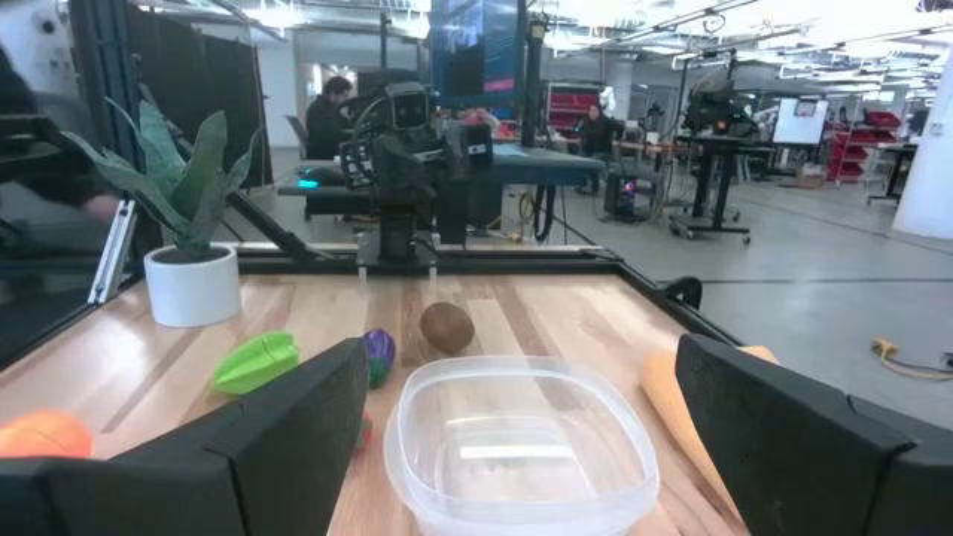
1. How far do I shift left or right to line up with the round orange toy fruit at (48, 432)? Roughly is fine.
11 in to the left.
2. How far must the jaws travel forward to reach the level of the round orange toy fruit at (48, 432)? Roughly is fine.
Approximately 6 in.
3. The round orange toy fruit at (48, 432): does the gripper go up or down in its camera picture to point straight at it?
Down.
